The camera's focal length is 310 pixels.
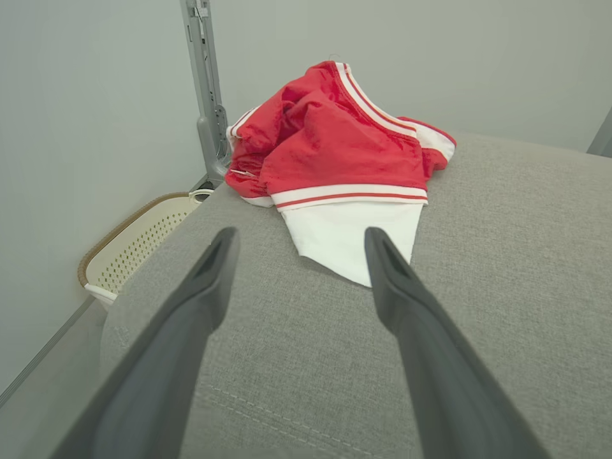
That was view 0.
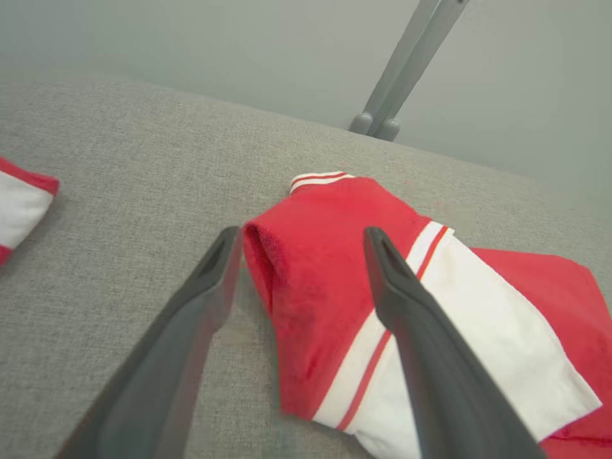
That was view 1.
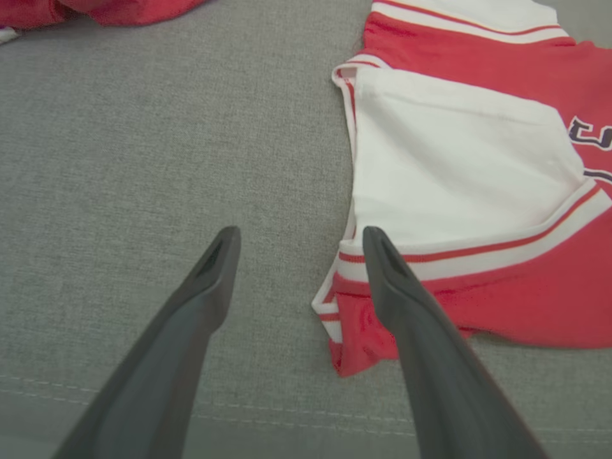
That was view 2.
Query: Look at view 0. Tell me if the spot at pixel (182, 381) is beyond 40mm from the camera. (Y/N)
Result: Y
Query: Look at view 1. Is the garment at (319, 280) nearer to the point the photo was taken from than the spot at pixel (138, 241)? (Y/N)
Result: Y
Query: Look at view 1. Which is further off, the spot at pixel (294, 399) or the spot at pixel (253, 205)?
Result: the spot at pixel (253, 205)
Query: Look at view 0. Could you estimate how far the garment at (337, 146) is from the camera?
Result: about 304mm
